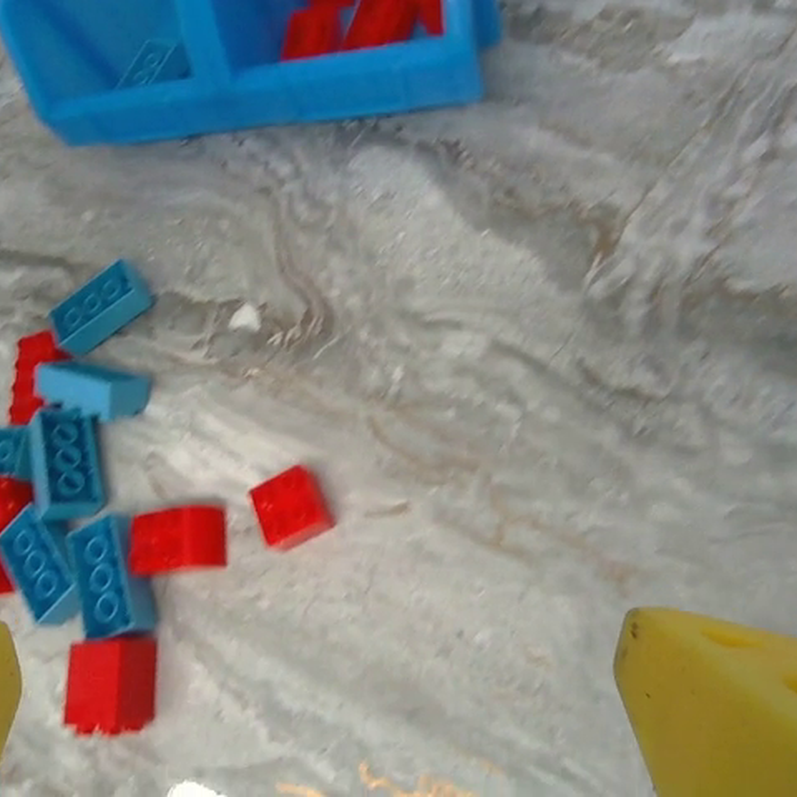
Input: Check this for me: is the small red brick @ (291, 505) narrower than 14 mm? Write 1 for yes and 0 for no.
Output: 0
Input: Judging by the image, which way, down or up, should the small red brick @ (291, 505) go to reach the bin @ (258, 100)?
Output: up
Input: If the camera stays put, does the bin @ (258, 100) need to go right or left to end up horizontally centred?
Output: right
